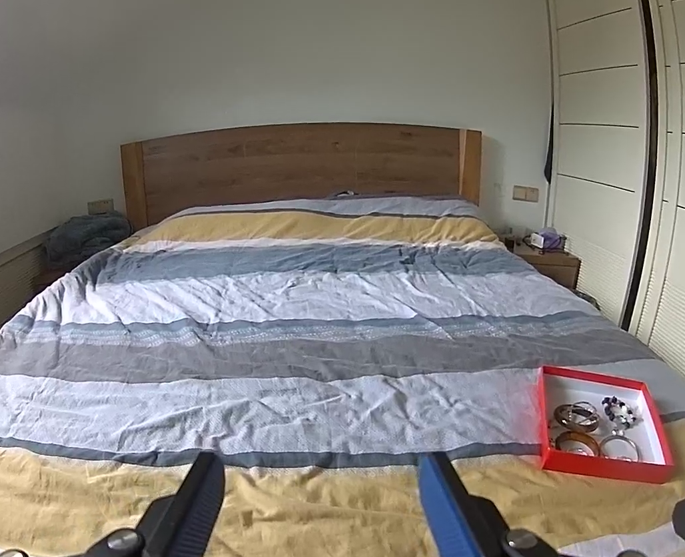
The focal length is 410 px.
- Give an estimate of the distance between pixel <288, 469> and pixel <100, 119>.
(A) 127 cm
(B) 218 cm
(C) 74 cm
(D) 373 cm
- (B) 218 cm
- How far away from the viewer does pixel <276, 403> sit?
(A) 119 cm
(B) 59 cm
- (B) 59 cm
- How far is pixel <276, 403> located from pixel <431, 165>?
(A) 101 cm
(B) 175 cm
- (B) 175 cm
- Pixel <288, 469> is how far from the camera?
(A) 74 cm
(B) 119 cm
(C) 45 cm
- (C) 45 cm
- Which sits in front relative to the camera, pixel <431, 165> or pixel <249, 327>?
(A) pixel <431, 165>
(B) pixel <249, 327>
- (B) pixel <249, 327>
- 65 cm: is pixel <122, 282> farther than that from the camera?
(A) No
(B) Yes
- (B) Yes
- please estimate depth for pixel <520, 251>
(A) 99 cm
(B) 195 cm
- (B) 195 cm
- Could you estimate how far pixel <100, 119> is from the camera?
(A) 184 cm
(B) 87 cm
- (A) 184 cm
